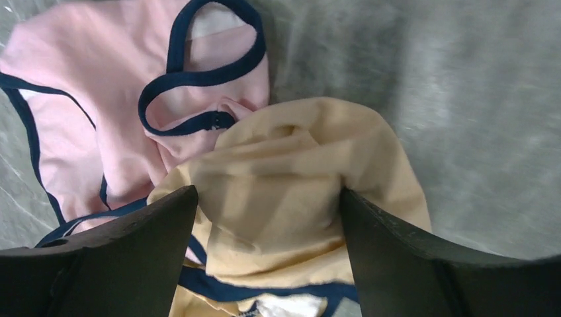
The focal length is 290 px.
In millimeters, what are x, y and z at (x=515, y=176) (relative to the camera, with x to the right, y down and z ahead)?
(110, 7, 132)

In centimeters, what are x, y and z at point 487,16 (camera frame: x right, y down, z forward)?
(7.8, -5.4, 10.6)

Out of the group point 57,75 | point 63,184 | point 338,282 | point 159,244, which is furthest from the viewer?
point 63,184

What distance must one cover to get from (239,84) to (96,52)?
0.07 metres

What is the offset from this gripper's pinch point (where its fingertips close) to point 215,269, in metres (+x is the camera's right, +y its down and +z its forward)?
(-0.028, 0.040, 0.001)

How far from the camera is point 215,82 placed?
5.07 inches

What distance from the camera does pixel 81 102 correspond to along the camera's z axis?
133 mm

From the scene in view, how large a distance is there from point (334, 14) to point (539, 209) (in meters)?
0.14

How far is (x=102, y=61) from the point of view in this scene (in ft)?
0.43

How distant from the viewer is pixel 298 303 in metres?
0.18

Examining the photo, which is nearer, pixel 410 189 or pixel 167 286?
pixel 167 286

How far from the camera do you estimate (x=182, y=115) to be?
0.14m

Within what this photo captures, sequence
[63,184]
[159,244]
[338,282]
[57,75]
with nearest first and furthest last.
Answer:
1. [159,244]
2. [57,75]
3. [338,282]
4. [63,184]

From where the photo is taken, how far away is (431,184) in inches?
5.66

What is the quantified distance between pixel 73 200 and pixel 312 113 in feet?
0.59

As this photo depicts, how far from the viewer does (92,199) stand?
0.20m

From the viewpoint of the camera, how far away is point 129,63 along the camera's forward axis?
137 millimetres

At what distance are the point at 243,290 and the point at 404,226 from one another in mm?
117

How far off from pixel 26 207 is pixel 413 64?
29.2cm

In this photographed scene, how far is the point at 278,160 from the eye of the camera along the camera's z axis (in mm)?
124

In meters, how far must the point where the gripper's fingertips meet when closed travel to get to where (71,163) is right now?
0.14

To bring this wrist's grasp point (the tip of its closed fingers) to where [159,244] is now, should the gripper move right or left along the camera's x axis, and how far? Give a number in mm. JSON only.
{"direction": "left", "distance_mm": 37}

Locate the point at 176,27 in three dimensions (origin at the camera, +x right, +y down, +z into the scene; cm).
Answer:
(-4.5, -5.8, 12.5)

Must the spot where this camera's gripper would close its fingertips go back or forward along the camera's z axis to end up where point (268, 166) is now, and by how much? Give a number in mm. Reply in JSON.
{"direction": "back", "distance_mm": 25}

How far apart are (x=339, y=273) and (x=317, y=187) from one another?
0.06m

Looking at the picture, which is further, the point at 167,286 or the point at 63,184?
the point at 63,184

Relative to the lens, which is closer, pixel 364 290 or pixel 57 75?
pixel 364 290
